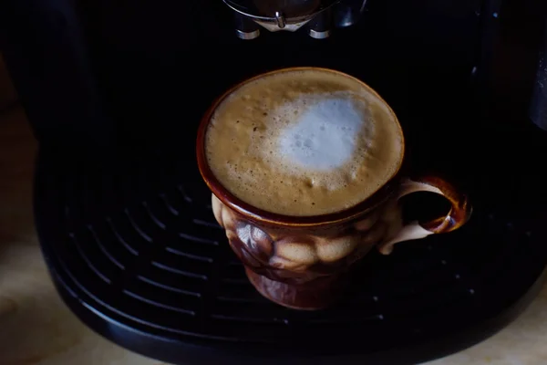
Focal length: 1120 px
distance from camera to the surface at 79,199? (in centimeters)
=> 55.7
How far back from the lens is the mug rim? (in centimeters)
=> 45.2
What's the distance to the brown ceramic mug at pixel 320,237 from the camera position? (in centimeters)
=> 46.5
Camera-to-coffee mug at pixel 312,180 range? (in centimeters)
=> 46.5
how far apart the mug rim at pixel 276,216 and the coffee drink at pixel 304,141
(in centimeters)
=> 4.1
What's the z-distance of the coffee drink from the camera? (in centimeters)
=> 47.7
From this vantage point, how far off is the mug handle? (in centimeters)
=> 49.0
